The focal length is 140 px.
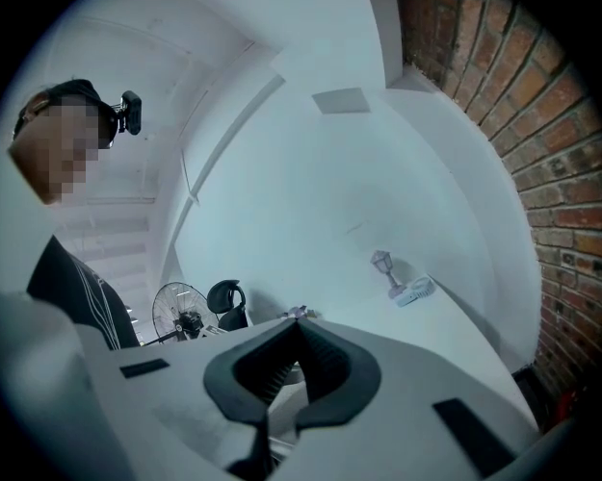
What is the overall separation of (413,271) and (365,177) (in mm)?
422

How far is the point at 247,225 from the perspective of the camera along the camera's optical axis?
2.858 ft

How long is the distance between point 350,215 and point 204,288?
4.801 feet

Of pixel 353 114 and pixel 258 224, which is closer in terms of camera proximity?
pixel 353 114

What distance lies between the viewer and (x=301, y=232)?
0.70 metres

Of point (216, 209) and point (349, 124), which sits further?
point (216, 209)

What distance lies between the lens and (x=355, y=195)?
22.22 inches

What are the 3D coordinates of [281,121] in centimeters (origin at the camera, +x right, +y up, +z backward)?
(-10.9, 68.0, -69.3)

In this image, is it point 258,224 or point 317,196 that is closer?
point 317,196

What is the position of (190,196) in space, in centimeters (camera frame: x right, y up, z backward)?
(-104.2, 41.5, -114.6)

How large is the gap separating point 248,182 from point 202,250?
2.679 feet

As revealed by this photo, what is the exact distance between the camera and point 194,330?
968 mm

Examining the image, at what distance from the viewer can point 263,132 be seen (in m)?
0.76

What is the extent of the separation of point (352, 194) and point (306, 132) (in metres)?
0.40

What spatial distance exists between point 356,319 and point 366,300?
128mm

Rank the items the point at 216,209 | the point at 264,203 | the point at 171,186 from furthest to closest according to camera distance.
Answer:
the point at 171,186
the point at 216,209
the point at 264,203

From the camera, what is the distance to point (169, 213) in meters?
1.54

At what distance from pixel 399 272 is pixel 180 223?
2.02m

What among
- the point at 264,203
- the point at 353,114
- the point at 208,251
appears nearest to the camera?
the point at 353,114

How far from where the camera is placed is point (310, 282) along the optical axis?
70.0cm

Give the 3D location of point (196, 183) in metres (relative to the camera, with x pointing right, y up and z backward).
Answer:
(-0.938, 0.520, -1.101)

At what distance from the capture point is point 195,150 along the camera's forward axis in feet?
3.61

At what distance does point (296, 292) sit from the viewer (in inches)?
29.36
